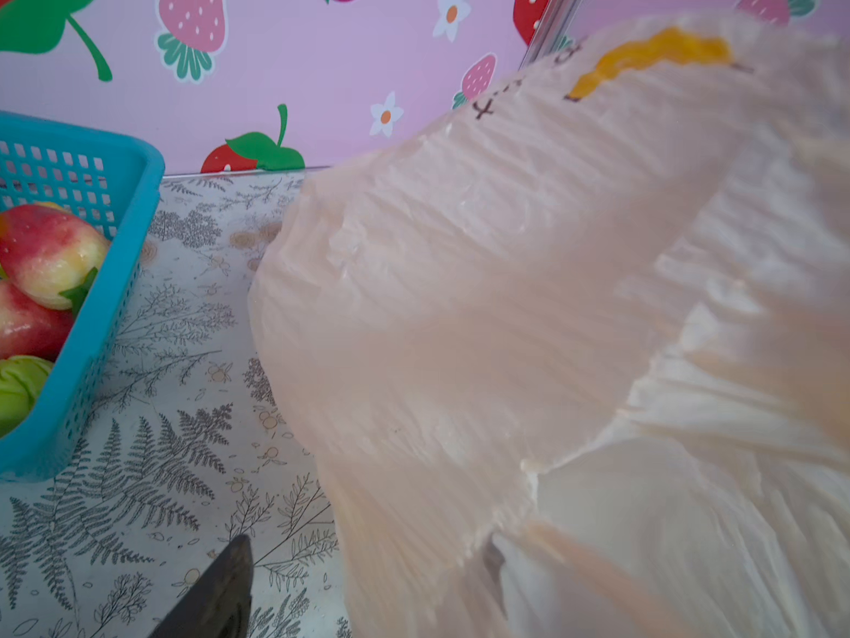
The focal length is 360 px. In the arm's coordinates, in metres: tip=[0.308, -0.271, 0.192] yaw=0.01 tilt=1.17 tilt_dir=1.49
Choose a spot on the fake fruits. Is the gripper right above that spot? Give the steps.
Fake fruits: pixel (32, 255)
Where the gripper would land: (304, 626)
Gap right in the image ≈ -0.198 m
Gap up in the image ≈ 0.171 m
Image right, in the arm's axes = (cos(yaw), sin(yaw)) = (cos(0.01), sin(0.01)) = (1.000, 0.010)
Image up, in the arm's axes = (-sin(yaw), cos(yaw)) = (-0.010, 1.000)
Move = gap right × image right + gap up × image up = -0.198 × (1.000, 0.010) + 0.171 × (-0.010, 1.000) = (-0.200, 0.169) m
Target = tip + move = (0.308, -0.271) + (-0.200, 0.169) = (0.108, -0.102) m
Distance to move = √((-0.200)² + 0.169²) = 0.262 m
Lined up (within 0.02 m)? 0.262 ≥ 0.02, so no
